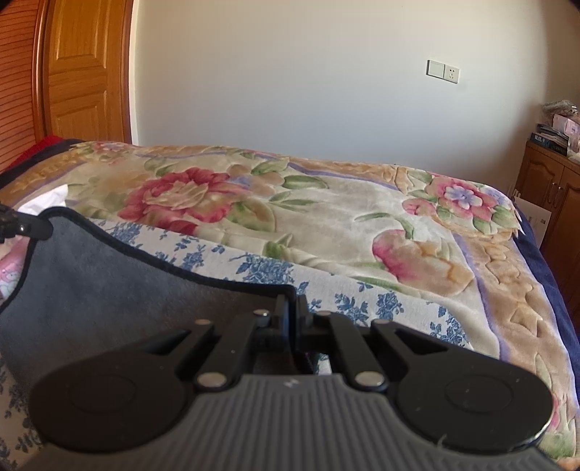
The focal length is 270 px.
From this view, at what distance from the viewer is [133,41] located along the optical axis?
3.851 feet

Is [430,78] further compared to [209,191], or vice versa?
[430,78]

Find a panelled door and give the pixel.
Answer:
[79, 73]

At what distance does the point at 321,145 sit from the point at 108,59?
56.80 inches

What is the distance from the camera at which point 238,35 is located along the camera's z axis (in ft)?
3.602

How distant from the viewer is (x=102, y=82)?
111.8 cm

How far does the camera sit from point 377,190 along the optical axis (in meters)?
0.520

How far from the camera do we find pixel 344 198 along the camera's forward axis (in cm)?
50.2

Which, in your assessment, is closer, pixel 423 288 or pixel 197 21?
pixel 423 288

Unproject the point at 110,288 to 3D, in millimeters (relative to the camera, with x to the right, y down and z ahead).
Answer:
(-139, 39, 169)

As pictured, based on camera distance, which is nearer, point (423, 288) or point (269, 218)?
point (423, 288)

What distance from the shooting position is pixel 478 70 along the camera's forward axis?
86.9cm

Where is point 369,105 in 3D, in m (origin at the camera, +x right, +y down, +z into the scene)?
(0.375, -0.637, 1.148)

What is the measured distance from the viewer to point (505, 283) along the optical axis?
307 millimetres

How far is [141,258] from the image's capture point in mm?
177

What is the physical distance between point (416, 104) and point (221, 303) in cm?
130.7

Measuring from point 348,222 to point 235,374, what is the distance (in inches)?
15.16

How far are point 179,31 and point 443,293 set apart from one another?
5.749ft
